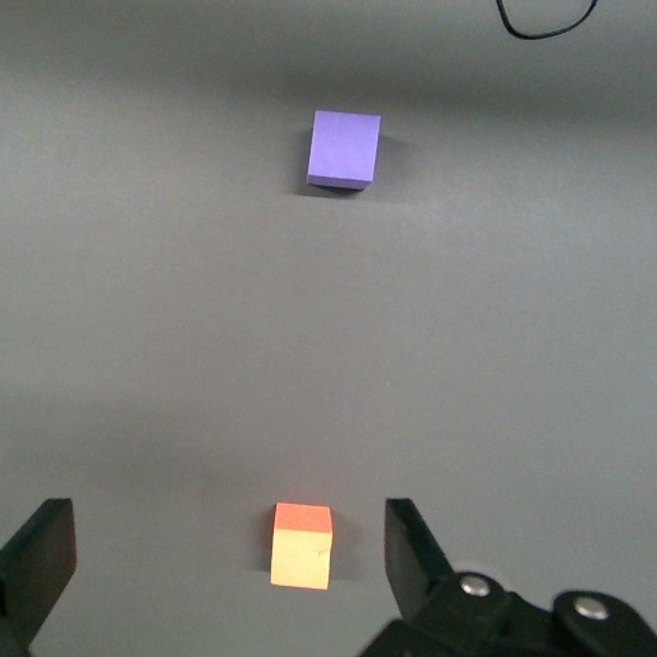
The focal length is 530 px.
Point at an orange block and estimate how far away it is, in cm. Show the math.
Position in the image: (301, 542)
Edges: (298, 588), (305, 505)
Size in pixels = √((305 - 298)² + (588 - 505)²) = 83 px
True size ≈ 8.5 cm
Depth = focal length × true size / size in pixels = 530 × 8.5 / 83 = 54.3 cm
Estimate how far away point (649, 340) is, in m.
0.55
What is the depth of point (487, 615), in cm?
9.6
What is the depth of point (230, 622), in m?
0.63
